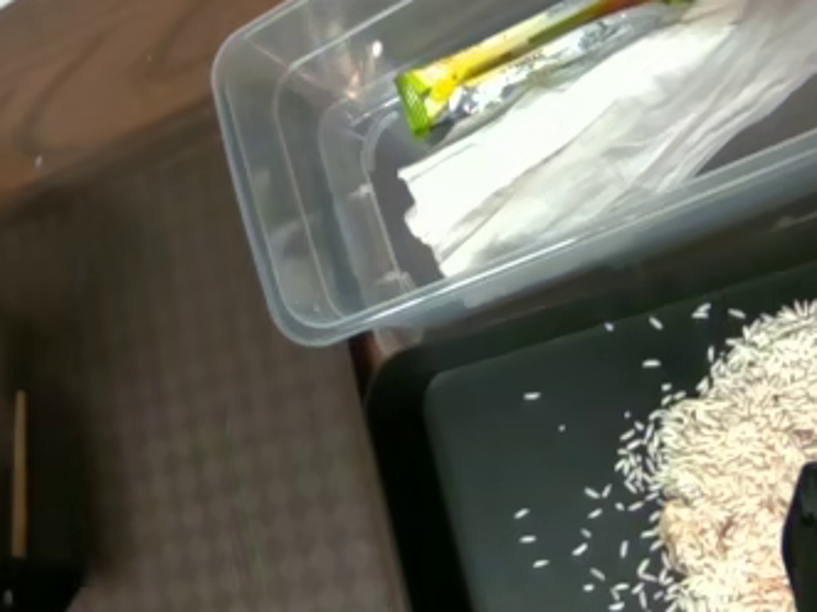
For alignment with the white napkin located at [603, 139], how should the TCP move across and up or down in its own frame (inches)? 3.7 inches right and 1.3 inches down
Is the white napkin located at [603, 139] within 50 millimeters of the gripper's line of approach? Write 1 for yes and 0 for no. 0
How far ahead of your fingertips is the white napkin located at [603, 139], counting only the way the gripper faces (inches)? around 10.1 inches
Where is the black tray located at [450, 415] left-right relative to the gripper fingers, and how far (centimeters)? 3.0 centimeters right
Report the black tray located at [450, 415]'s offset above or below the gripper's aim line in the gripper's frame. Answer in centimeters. 15.3 centimeters down
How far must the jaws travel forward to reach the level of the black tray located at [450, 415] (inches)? around 8.9 inches
